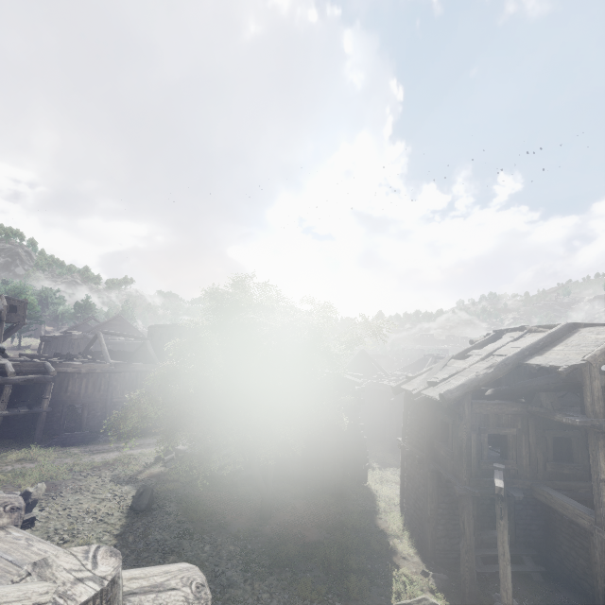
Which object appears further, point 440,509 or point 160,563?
point 440,509

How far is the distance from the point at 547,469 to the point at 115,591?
14.1 m

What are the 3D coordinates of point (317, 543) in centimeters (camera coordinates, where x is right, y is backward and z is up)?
(62, -1273, -1013)

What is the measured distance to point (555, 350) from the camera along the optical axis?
10.9 meters

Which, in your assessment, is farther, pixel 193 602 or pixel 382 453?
pixel 382 453

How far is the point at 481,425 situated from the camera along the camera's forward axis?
436 inches

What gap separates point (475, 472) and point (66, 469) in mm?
21113

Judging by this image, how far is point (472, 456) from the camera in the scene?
10914 millimetres

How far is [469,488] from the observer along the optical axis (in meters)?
10.6

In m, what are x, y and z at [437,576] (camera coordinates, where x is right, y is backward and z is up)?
(4.87, -10.93, -9.89)

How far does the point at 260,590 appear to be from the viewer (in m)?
9.94

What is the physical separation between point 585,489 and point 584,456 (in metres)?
1.10

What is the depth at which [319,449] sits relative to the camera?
21922mm

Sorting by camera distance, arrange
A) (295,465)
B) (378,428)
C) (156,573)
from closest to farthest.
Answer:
(156,573)
(295,465)
(378,428)

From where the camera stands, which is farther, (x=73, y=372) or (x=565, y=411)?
(x=73, y=372)

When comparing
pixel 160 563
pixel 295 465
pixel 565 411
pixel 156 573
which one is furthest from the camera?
pixel 295 465

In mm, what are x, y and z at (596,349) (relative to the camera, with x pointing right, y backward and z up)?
(9150, -9430, -1459)

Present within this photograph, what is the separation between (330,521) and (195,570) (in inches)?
591

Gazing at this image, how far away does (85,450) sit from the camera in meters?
20.7

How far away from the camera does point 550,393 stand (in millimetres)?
10305

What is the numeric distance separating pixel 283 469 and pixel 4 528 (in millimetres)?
18557

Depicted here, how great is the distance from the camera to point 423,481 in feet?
43.3

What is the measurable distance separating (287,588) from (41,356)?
106ft
